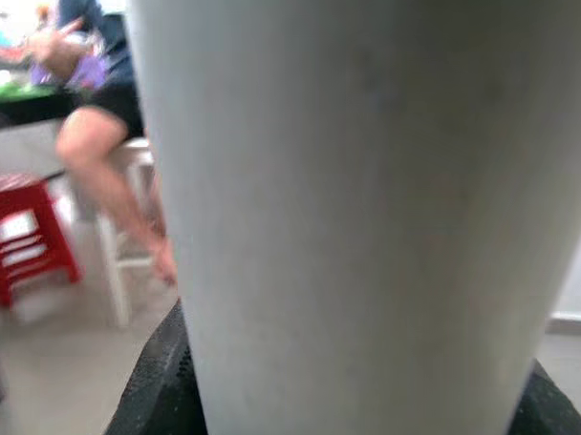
**Question:** Hey, which is nearer the camera, pixel (497,194) or pixel (528,418)?
**Answer:** pixel (497,194)

**Question:** Where along the depth axis is pixel (434,266), counting from the camera (m)? Leave out the unit.
**Answer:** 0.046

**Question:** What depth would a depth sensor at the camera report for pixel (167,51) (m)? Leave out the unit.
**Answer:** 0.036

